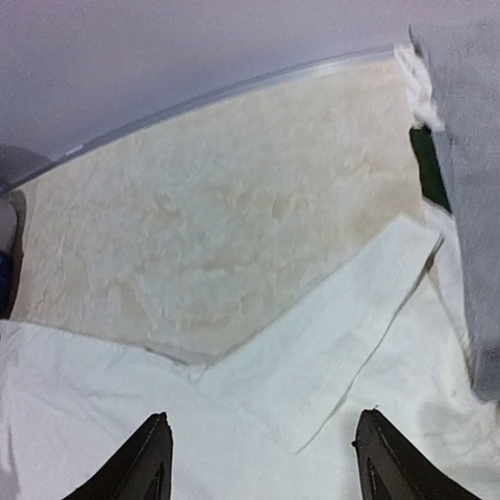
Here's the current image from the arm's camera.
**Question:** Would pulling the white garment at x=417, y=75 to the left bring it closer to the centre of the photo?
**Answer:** Yes

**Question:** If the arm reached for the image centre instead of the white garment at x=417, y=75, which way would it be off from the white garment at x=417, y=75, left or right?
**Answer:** Left

